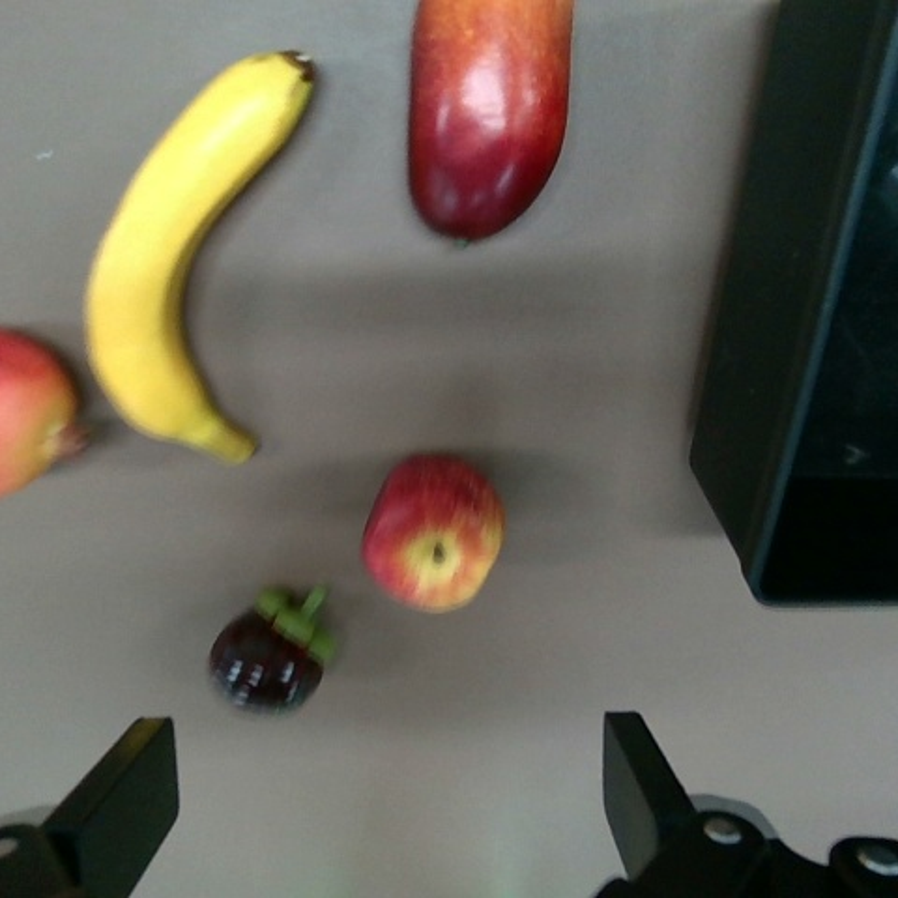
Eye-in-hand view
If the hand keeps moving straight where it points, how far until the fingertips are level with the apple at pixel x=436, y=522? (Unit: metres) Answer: Approximately 0.175 metres.
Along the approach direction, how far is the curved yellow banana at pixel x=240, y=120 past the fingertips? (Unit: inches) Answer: Approximately 5.7 inches.
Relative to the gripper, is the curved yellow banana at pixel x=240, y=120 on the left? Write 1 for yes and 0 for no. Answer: 1
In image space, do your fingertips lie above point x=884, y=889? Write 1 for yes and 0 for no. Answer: 1.
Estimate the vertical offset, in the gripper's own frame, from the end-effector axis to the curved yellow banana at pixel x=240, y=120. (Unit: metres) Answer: Up by 0.186 metres.
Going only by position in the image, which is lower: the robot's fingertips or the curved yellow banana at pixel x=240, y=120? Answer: The robot's fingertips.
